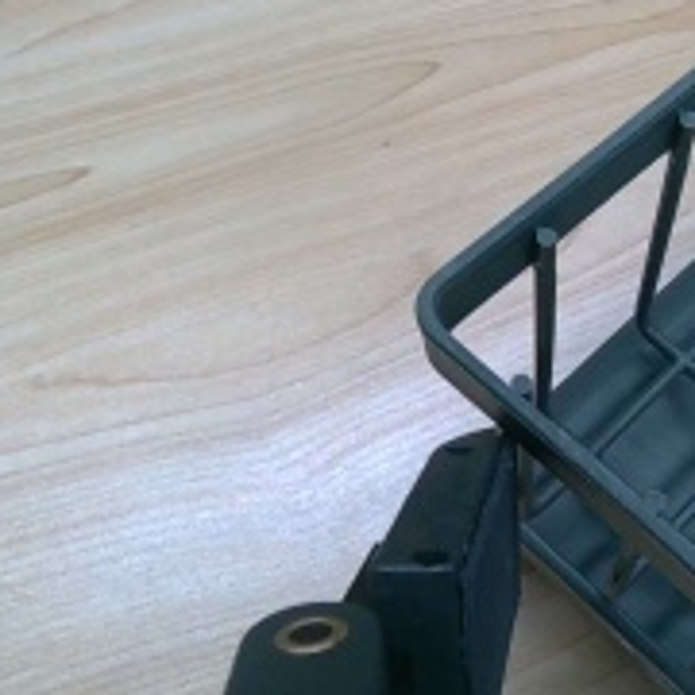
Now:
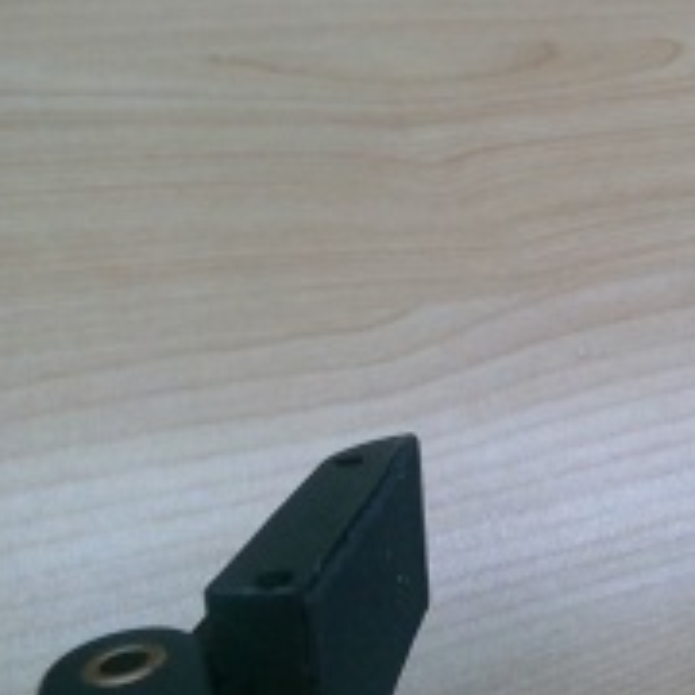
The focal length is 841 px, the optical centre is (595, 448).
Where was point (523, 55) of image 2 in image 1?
[395, 281]
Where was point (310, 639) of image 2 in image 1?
on the gripper
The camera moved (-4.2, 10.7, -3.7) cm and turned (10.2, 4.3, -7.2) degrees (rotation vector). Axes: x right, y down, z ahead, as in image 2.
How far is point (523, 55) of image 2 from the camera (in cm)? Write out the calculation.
In image 1: (395, 281)
Lens distortion: small
With the camera's turn undone = (395, 281) rotated by (-10.2, -4.3, 7.2) degrees = (345, 403)
Shift in y = 403 - 55 = 348 px
Pixels from centre = 403 - 448 = -45 px
Depth = (focal length · move down - pixels from centre · move ahead) / shift = (841 · 10.7 - (-45) · (-3.7)) / 348 = (8998.7 - 166.5) / 348 = 8832.2 / 348 = 25.4 cm
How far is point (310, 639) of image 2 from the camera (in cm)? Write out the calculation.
In image 1: it moves with the camera, so can't triangulate
Depth by eye ≈ 6.6 cm
